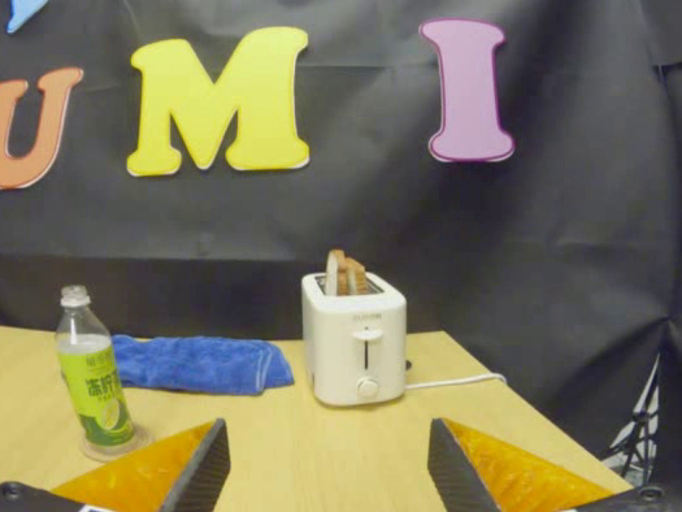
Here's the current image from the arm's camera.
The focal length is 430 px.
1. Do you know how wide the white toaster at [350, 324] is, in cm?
13.6 centimeters
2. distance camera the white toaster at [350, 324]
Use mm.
547 millimeters
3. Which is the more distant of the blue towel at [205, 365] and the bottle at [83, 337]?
the blue towel
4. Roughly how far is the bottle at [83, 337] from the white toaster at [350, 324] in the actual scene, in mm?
324 millimeters
